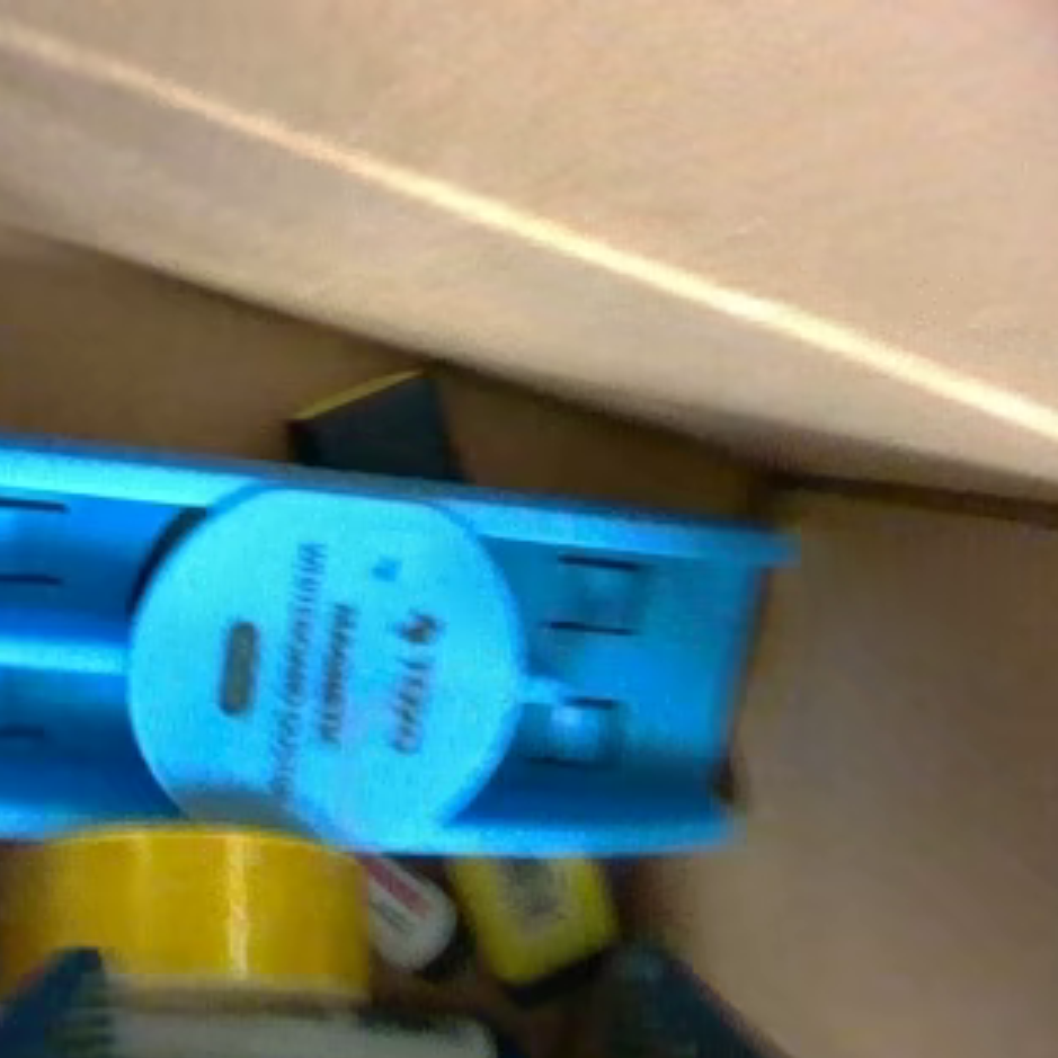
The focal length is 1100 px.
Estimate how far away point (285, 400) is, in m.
0.182
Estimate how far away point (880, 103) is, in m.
0.100
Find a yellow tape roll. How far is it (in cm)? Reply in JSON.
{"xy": [221, 910], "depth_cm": 13.9}
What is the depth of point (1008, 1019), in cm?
12.8
